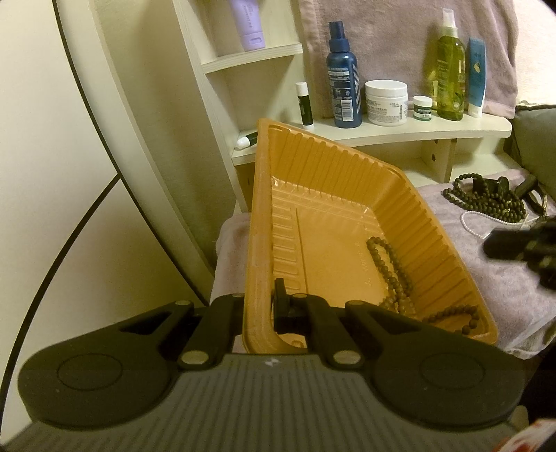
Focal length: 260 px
What is the direct line distance between the tray at (348,223) and the surface at (246,218)?
about 14.8 cm
Please determine how far apart the surface at (149,299) and the surface at (103,122) are.
about 31.9 cm
Depth estimate for the tray at (348,223), please.
about 28.4 cm
What distance separates the surface at (122,71) from the camera?
about 31.8 cm
Next, the distance between the surface at (120,299) and the surface at (476,143).
about 70.2 cm
